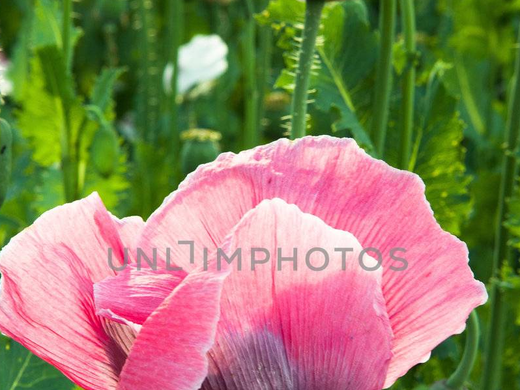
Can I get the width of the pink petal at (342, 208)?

6.4 cm

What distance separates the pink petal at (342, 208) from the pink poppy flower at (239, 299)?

3.1 cm

